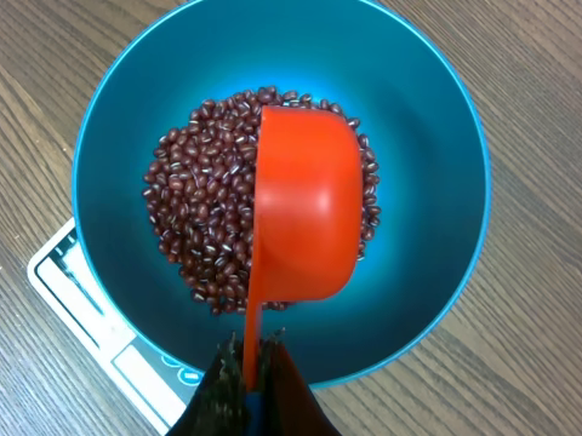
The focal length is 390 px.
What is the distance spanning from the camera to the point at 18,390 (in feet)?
0.76

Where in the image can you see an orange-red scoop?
(301,207)

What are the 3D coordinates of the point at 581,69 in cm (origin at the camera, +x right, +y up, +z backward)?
(19.8, 10.2, -28.3)

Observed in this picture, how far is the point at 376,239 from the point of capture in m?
0.21

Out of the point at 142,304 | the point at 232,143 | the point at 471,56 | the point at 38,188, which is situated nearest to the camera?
the point at 142,304

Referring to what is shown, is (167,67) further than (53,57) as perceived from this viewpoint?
No

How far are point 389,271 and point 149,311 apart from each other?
0.11 m

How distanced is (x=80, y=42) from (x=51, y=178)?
0.10m

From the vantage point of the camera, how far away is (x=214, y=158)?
19.8 centimetres

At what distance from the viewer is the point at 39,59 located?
0.26m

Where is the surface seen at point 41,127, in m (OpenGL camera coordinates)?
(-0.167, 0.061, -0.250)

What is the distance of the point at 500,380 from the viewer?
254mm

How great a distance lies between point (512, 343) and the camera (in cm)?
25.7

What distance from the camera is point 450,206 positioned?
175mm

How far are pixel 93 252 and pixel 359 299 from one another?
0.412 ft

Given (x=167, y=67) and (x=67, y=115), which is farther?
(x=67, y=115)

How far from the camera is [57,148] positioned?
0.819 feet

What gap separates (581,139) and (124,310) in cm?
30.2
